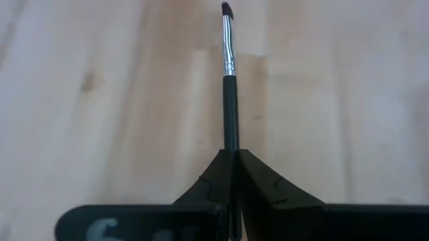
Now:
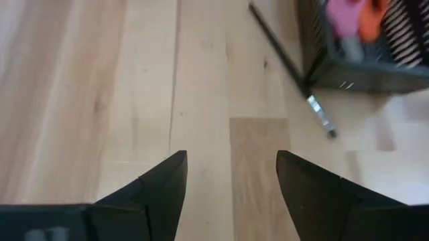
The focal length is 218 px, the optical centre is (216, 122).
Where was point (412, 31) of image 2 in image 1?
out of view
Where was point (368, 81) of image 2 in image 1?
out of view
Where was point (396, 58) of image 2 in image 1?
out of view
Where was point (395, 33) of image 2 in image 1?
out of view
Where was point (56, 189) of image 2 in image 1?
out of view
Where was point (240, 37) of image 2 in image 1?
out of view
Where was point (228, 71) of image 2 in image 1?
out of view
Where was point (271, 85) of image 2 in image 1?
out of view
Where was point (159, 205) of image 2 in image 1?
on the gripper
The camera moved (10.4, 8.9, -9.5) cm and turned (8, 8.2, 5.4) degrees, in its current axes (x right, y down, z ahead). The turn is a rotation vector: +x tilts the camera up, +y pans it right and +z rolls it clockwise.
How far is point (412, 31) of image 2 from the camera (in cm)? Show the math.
Same point in image 1: out of view, so can't triangulate
Estimated depth ~ 19.3 cm
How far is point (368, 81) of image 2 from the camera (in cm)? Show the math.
Same point in image 1: out of view, so can't triangulate
Estimated depth ~ 15.8 cm
